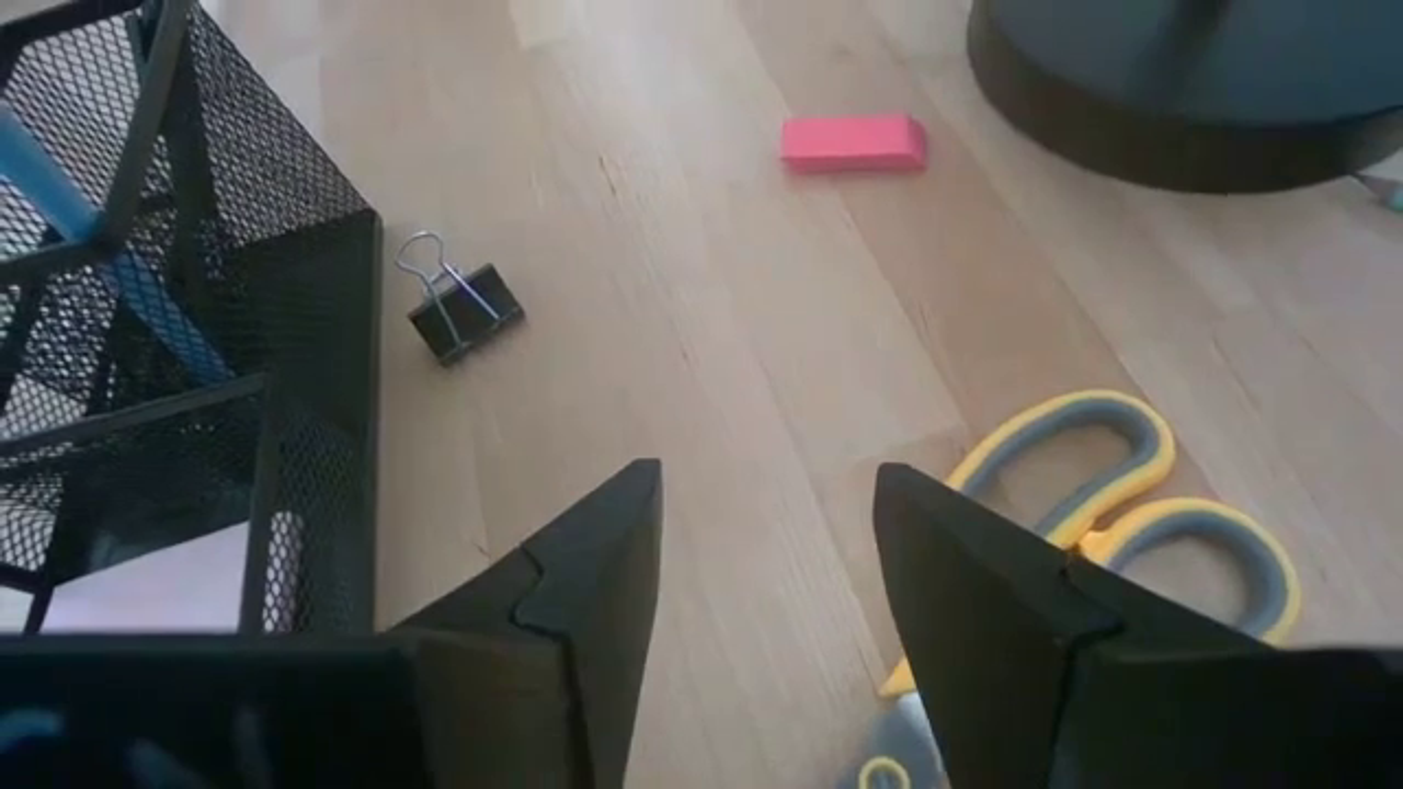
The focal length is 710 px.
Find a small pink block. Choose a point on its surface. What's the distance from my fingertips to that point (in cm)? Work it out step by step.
Where the fingertips would meet: pixel (768, 511), depth ~ 10.9 cm
Small pink block: pixel (851, 143), depth ~ 24.9 cm
Forward = object depth - fingertip depth = 24.9 - 10.9 = 14.0 cm
Right of the fingertips ~ 4.3 cm
Down from the fingertips ~ -10.6 cm
Straight-line distance = sqrt(forward**2 + right**2 + down**2) = sqrt(14.0**2 + 4.3**2 + (-10.6)**2) = 18.1 cm
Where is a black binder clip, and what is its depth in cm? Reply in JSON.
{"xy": [459, 305], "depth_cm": 23.5}
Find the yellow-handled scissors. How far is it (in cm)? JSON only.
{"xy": [1108, 494], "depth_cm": 17.3}
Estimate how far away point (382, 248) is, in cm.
26.7
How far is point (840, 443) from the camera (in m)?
0.20
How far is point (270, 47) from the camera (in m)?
0.35
